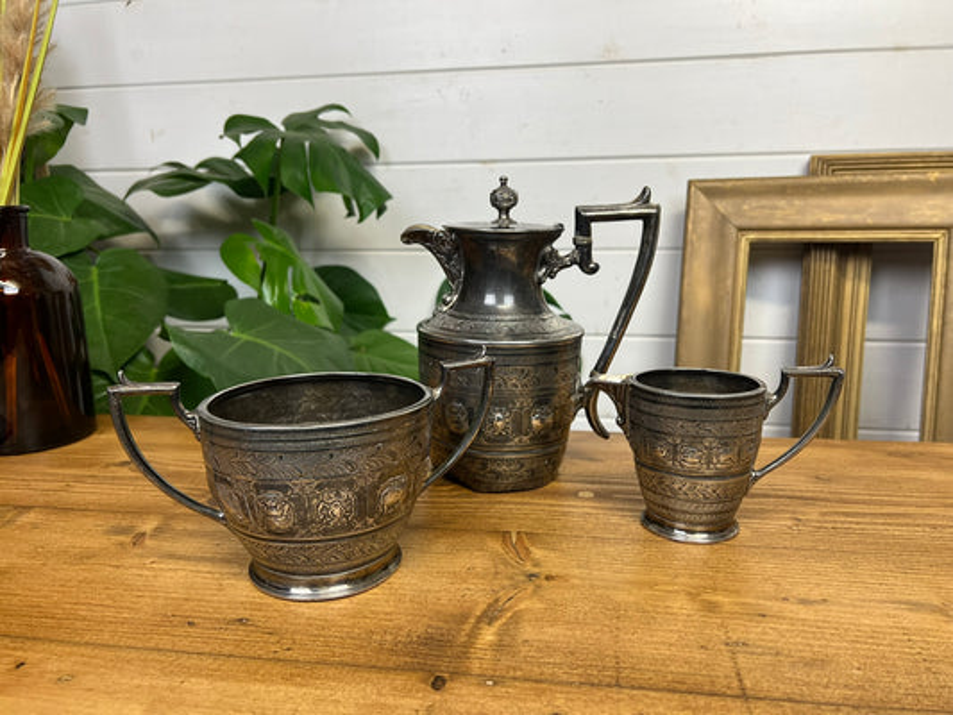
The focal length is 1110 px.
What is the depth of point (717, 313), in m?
1.155
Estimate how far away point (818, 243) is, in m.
1.152
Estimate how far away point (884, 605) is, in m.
0.671
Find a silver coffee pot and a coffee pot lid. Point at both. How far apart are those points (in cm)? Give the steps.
Silver coffee pot: at (515, 335), depth ≈ 77.6 cm
Coffee pot lid: at (503, 215), depth ≈ 80.6 cm
Offset in the image plane ≈ 8.8 cm
Depth offset = 80.6 - 77.6 = 3.0 cm
Distance = sqrt(offset in the image plane^2 + depth offset^2) = sqrt(8.8^2 + 3.0^2) = 9.3 cm
